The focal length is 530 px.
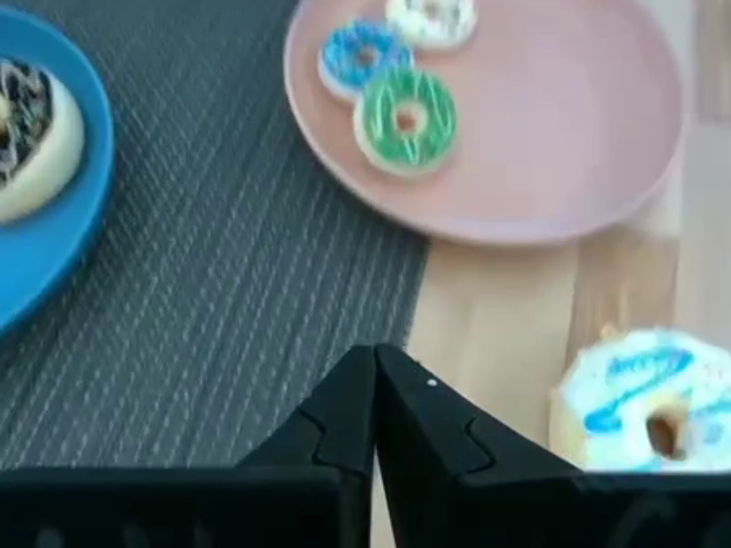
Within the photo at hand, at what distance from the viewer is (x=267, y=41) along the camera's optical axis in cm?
27.3

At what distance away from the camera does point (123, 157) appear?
0.24 m

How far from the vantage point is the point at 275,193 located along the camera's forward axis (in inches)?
9.33

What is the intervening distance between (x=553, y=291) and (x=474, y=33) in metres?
0.14

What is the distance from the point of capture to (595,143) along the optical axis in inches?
10.06

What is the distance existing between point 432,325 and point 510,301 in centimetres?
3.6

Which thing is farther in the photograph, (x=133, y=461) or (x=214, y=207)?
(x=214, y=207)

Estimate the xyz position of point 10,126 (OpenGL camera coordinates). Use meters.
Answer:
(-0.144, 0.060, -0.203)

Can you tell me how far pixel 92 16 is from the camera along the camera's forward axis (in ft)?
0.89

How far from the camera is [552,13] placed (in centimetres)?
28.8

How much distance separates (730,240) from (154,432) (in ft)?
0.86

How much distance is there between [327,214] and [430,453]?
0.18m

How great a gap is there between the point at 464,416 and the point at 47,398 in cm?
18.2

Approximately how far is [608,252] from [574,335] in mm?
45

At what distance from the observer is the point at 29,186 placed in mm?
206

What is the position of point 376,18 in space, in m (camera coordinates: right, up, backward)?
(0.005, 0.132, -0.272)

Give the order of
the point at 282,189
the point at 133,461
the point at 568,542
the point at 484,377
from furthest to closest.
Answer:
the point at 282,189 → the point at 484,377 → the point at 133,461 → the point at 568,542

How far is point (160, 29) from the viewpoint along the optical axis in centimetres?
27.1

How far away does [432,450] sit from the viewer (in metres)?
0.07

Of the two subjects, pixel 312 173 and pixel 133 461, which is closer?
pixel 133 461

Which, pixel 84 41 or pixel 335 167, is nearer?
pixel 335 167

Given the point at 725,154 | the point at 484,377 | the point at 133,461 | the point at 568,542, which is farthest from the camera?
the point at 725,154

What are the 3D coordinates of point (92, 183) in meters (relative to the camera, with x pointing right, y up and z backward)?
(-0.120, 0.040, -0.222)
